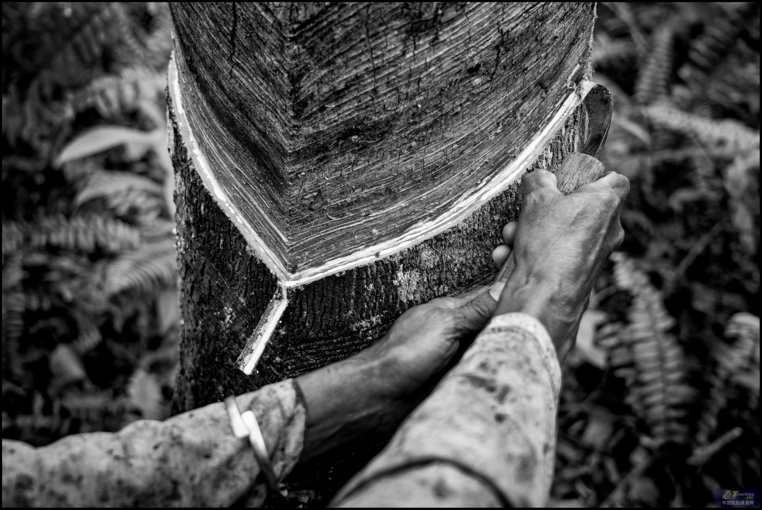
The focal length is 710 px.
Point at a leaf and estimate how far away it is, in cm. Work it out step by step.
Pixel: (102, 142)
Edge pixels: (56, 159), (152, 133)
Apparent size = √((152 - 56)² + (159 - 133)²) = 99 px
True size ≈ 14.8 cm
Depth = focal length · true size / apparent size = 710 · 14.8 / 99 = 106.1 cm
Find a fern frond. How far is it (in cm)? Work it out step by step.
Pixel: (651, 358)
Edge pixels: (623, 255), (670, 442)
Apparent size = √((670 - 623)² + (442 - 255)²) = 193 px
True size ≈ 25.5 cm
Depth = focal length · true size / apparent size = 710 · 25.5 / 193 = 93.8 cm
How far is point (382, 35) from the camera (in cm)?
38.3
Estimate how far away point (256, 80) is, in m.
0.41
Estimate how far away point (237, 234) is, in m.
0.46
